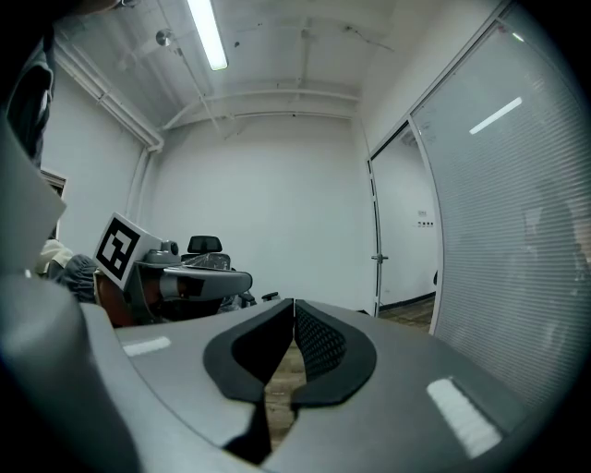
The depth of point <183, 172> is 1.78 meters.
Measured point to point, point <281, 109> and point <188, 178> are 1.81 meters apart.
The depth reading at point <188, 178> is 1.78 meters.
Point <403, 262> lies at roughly 1.76 meters from the camera.
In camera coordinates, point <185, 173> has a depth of 1.78 meters.
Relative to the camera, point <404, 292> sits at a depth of 1.74 meters.
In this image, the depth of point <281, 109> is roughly 1.75 meters.
